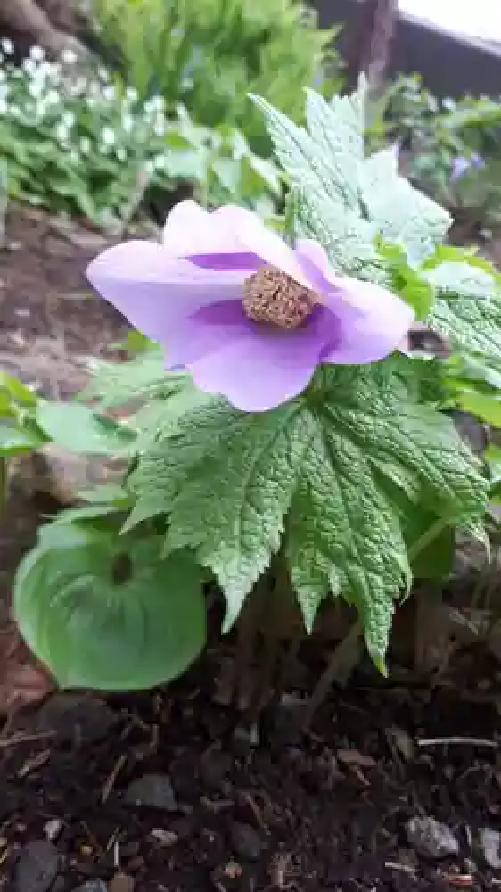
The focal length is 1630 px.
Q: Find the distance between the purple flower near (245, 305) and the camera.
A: Roughly 35.6 cm.
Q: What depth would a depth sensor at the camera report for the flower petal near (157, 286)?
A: Roughly 35.9 cm.
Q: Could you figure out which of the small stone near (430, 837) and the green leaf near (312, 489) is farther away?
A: The small stone.
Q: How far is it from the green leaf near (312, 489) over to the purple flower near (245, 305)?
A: Roughly 4.3 cm.
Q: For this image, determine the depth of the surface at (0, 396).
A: Roughly 43.9 cm.
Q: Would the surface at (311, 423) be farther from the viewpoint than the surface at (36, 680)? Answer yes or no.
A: No.
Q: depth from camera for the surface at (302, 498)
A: Roughly 36.1 cm.
